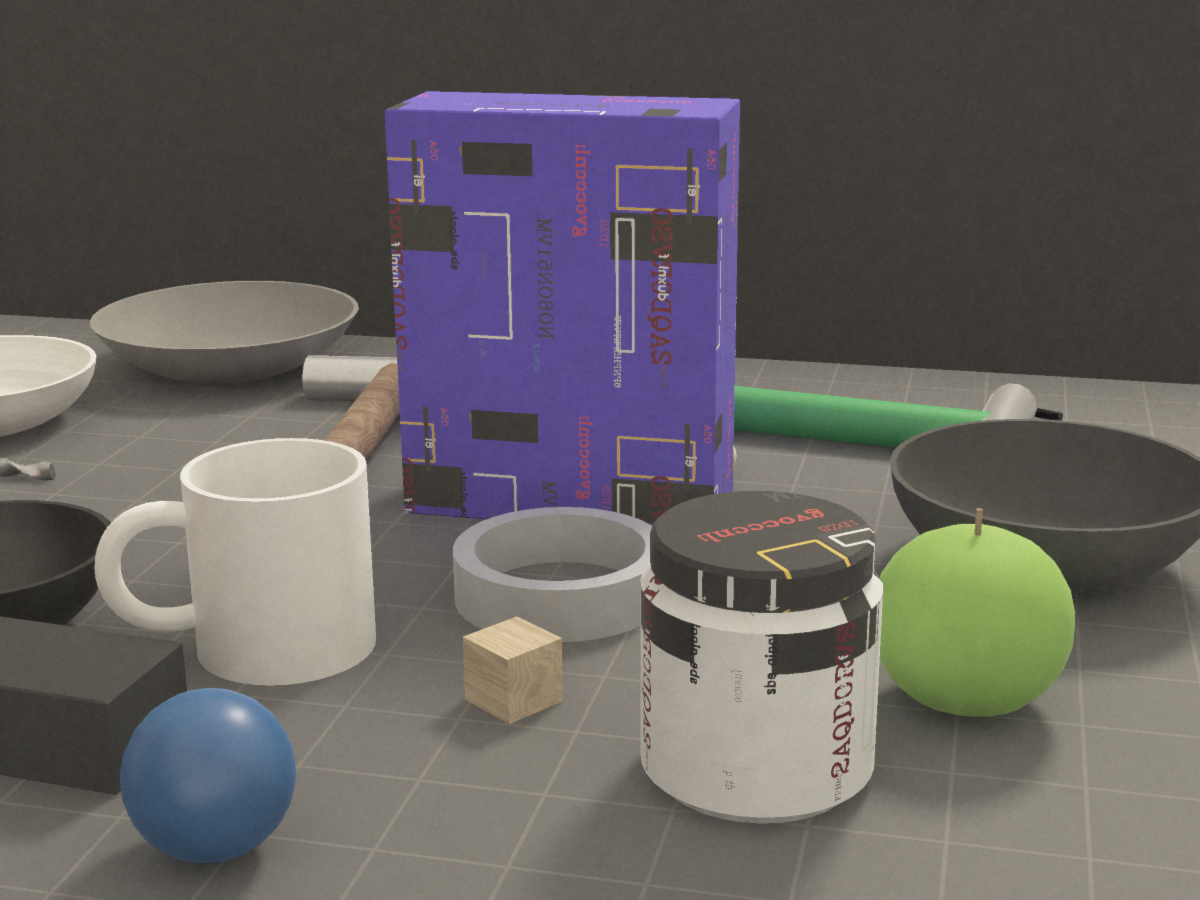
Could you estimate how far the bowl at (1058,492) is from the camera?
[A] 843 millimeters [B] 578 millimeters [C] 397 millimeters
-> [A]
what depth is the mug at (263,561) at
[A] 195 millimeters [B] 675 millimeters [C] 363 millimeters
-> [B]
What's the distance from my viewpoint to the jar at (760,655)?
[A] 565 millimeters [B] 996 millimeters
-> [A]
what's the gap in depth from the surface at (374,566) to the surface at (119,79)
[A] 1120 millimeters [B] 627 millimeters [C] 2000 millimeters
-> [B]
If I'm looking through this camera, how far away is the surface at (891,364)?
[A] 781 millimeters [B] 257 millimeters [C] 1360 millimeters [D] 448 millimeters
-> [C]
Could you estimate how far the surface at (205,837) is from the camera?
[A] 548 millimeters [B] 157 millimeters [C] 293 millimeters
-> [A]
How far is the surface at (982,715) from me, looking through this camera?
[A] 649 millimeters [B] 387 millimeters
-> [A]
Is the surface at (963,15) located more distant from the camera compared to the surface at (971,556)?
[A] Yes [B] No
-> [A]
